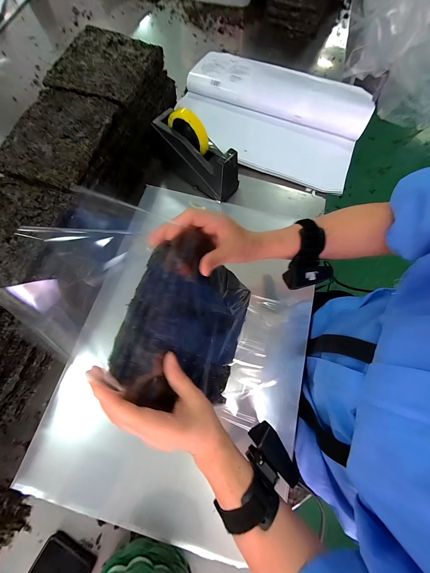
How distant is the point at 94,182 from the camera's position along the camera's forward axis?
407 mm

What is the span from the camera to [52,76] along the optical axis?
440 mm

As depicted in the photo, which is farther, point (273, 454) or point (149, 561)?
point (149, 561)

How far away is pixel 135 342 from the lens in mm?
234

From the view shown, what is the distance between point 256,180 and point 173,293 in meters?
0.422

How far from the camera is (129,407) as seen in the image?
190 millimetres

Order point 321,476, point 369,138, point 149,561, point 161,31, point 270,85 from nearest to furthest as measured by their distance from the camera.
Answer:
1. point 149,561
2. point 321,476
3. point 270,85
4. point 161,31
5. point 369,138

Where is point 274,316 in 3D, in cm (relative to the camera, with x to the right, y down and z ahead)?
(13.8, 6.9, 51.2)

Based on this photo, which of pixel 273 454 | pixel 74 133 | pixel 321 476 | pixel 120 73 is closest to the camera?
pixel 273 454

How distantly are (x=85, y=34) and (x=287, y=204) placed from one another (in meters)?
0.572

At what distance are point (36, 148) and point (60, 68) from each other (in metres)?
0.200

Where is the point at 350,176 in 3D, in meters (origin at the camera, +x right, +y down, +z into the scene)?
(0.763, -0.617, 1.246)

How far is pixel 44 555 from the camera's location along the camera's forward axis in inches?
12.19

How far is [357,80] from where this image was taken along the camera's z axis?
119.2 cm

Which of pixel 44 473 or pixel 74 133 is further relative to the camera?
pixel 74 133

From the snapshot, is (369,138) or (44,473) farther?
(369,138)

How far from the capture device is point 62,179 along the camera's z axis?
376mm

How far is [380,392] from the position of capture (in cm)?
21.0

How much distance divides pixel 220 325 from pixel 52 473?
35.2 cm

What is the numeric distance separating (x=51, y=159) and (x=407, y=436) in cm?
59.6

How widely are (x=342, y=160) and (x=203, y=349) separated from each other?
58.5 cm

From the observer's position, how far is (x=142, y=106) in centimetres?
48.5

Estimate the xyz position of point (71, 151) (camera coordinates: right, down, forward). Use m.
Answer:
(-0.253, -0.238, 0.390)
